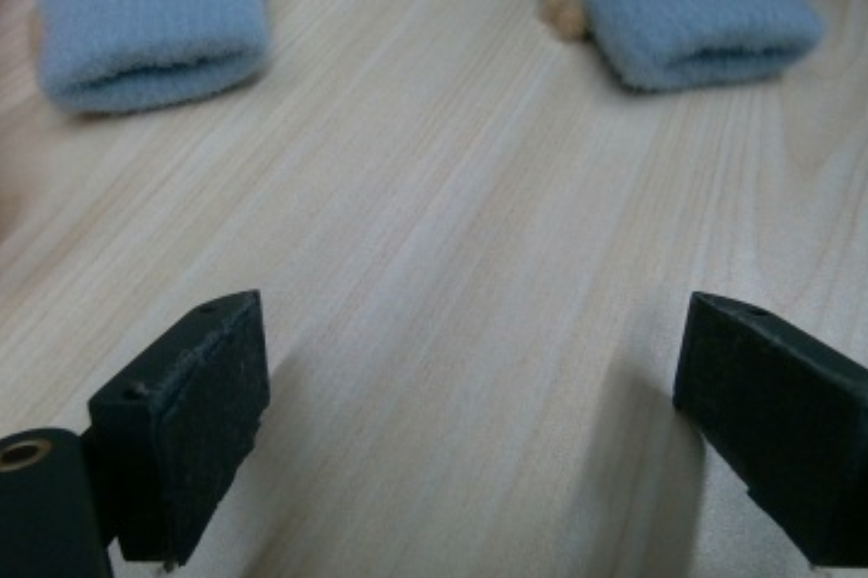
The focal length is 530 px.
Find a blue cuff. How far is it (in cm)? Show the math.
Position in the image: (138, 54)
Edge pixels: (39, 56), (264, 56)
Size in the image = 264 - 39 = 225 px
Physical size ≈ 5.4 cm
Distance = focal length × physical size / size in the image = 530 × 5.4 / 225 = 12.7 cm
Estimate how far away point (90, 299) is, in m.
0.114
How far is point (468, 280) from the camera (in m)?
0.117
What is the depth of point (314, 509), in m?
0.095
